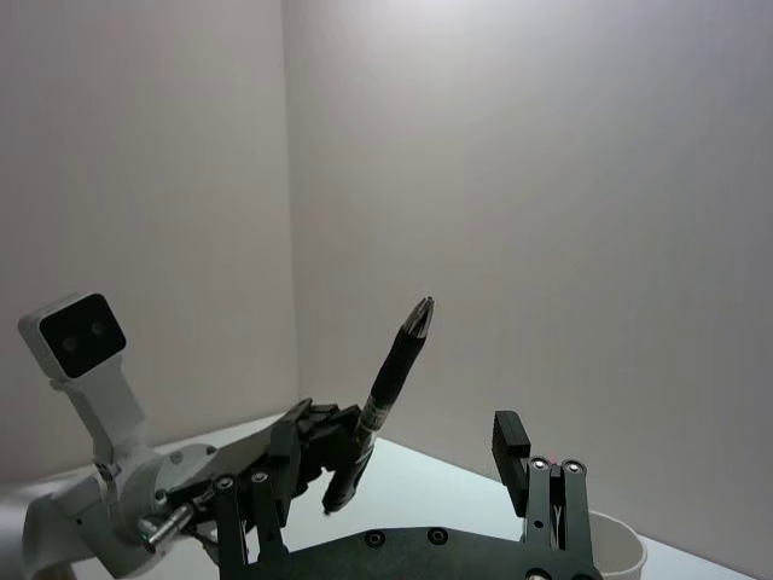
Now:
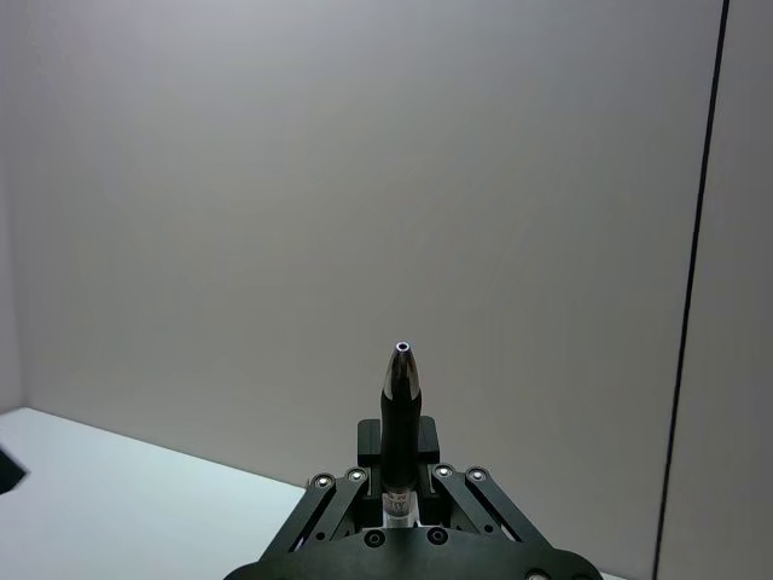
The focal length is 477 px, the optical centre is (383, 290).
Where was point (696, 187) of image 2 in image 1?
out of view
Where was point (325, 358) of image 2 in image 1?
[540, 369]
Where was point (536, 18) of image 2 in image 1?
[755, 37]
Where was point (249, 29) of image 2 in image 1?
[469, 93]
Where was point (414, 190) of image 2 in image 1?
[625, 214]
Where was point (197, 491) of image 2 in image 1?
[428, 479]
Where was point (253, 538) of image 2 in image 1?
[478, 522]
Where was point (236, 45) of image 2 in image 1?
[458, 108]
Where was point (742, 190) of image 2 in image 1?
out of view
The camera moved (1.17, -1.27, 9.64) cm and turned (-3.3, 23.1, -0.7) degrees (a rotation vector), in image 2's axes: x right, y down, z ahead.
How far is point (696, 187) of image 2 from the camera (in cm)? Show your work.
Same point in image 1: out of view, so can't triangulate
Depth by eye ≈ 39.3 cm
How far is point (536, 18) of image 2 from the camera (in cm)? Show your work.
Same point in image 1: (755, 37)
Lens distortion: small
With the camera's turn undone = (755, 37) rotated by (3.3, -23.1, 0.7) degrees = (518, 56)
Disparity in y = 56 - 18 = 38 px
Pixels from centre = 56 - 290 = -234 px
Depth = (focal length × move down - pixels from centre × move ahead) / disparity = (477 × (-1.27) - (-234) × 9.64) / 38 = (-605.79 - (-2255.76)) / 38 = 1649.97 / 38 = 43.4 cm
